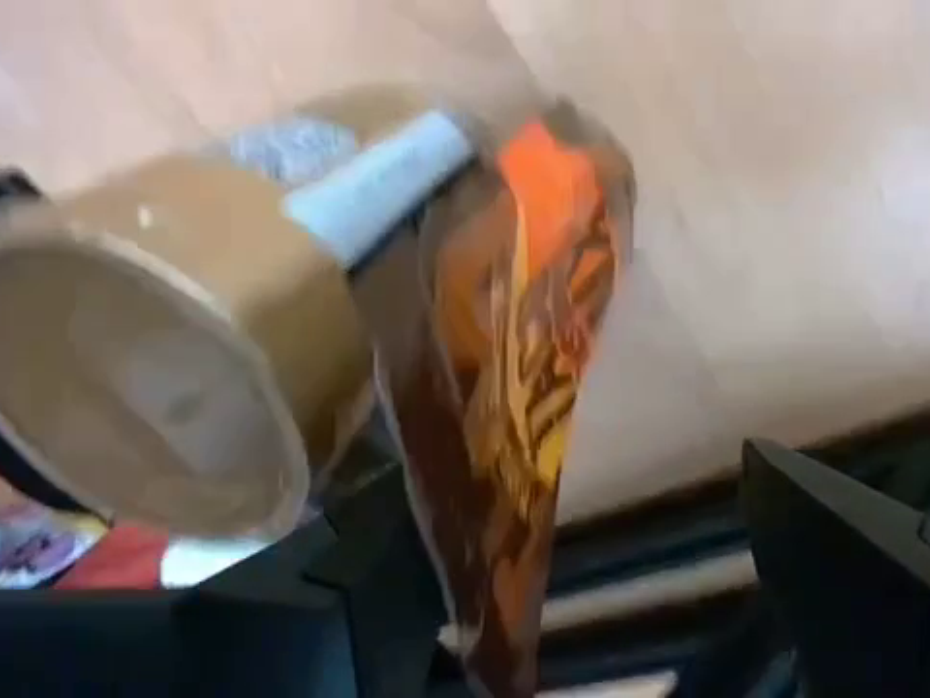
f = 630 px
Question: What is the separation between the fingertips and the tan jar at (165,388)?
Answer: Estimated at 69 millimeters.

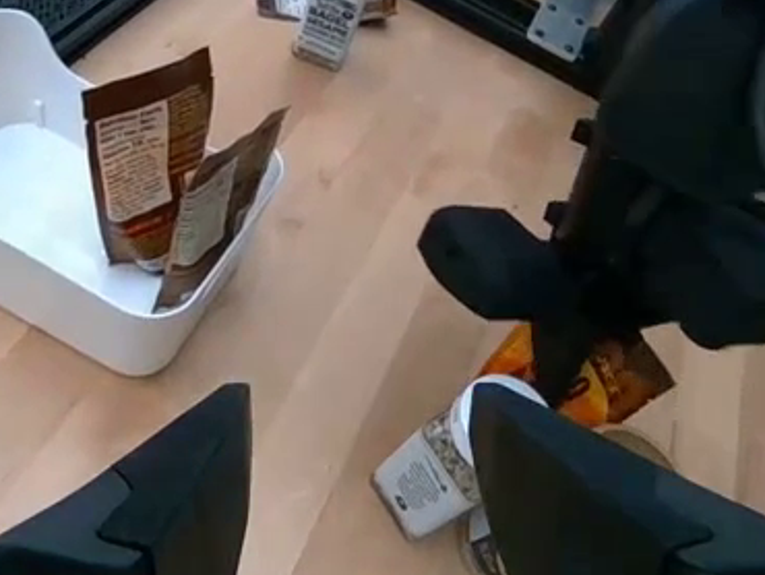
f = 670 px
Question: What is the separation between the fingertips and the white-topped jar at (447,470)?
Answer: Estimated at 211 millimeters.

